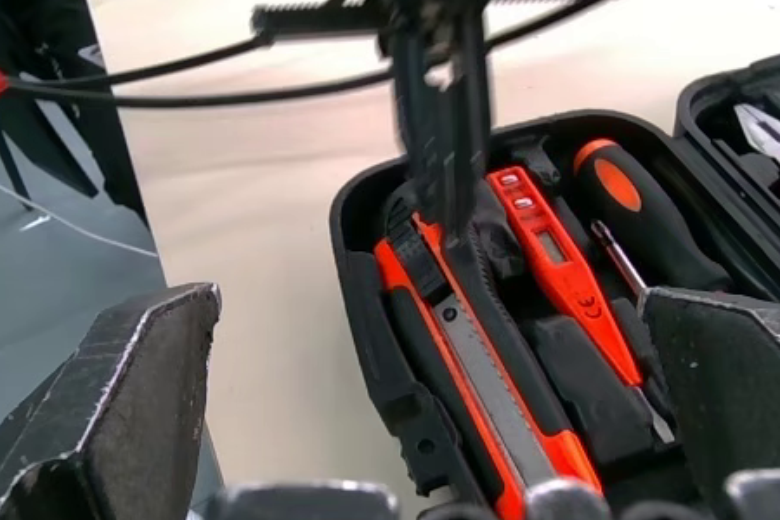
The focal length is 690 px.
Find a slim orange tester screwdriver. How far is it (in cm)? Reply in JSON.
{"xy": [536, 231], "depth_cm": 25.5}
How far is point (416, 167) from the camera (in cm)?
23.6
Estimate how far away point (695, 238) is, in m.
0.251
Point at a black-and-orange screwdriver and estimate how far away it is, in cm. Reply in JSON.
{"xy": [621, 203], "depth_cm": 25.6}
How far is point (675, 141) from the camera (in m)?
0.274
